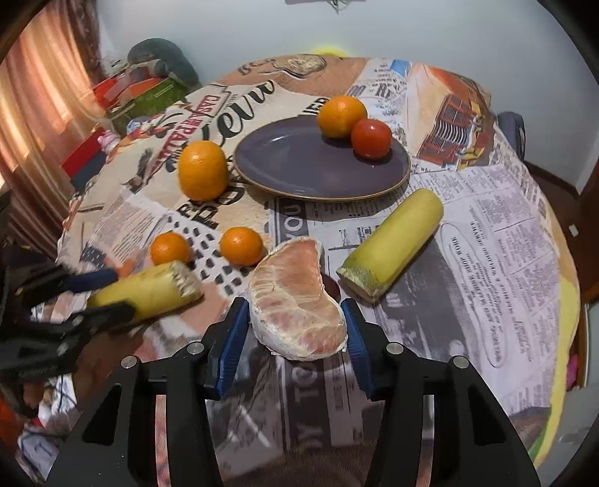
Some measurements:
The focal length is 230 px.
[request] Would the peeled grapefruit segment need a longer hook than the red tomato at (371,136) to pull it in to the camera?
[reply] no
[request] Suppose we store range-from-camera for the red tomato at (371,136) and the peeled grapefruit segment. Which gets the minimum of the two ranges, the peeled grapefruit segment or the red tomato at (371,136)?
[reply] the peeled grapefruit segment
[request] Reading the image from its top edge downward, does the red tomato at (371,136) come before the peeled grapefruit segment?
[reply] yes
